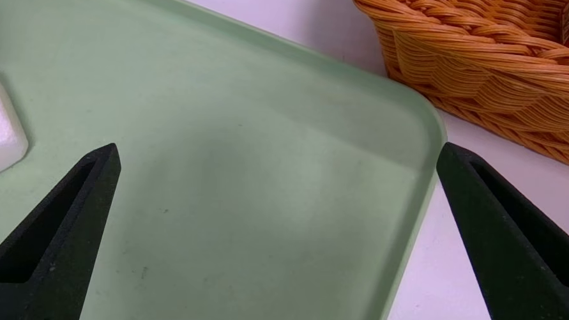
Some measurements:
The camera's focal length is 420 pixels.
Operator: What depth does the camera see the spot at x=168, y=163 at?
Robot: 22 cm, roughly.
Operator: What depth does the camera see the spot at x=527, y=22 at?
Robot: 28 cm, roughly.
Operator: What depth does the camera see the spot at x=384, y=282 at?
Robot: 20 cm, roughly.
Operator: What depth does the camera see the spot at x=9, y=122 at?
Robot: 20 cm, roughly.
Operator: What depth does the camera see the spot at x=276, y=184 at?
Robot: 22 cm, roughly.
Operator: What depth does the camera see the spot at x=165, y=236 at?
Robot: 20 cm, roughly.
